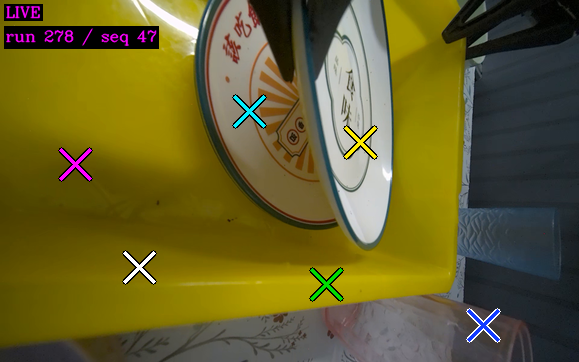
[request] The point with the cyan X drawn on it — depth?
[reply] Around 0.147 m.
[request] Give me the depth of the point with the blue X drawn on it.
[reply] Around 0.123 m.
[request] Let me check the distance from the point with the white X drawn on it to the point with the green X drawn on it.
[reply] Around 0.067 m.
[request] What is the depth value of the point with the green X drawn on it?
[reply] Around 0.087 m.
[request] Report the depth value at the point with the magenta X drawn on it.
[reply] Around 0.108 m.
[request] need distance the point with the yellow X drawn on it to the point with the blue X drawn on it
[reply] Around 0.136 m.
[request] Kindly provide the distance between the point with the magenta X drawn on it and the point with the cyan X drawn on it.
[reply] Around 0.100 m.
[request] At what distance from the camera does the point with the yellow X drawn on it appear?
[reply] Around 0.168 m.
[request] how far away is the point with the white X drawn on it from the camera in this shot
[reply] Around 0.059 m.
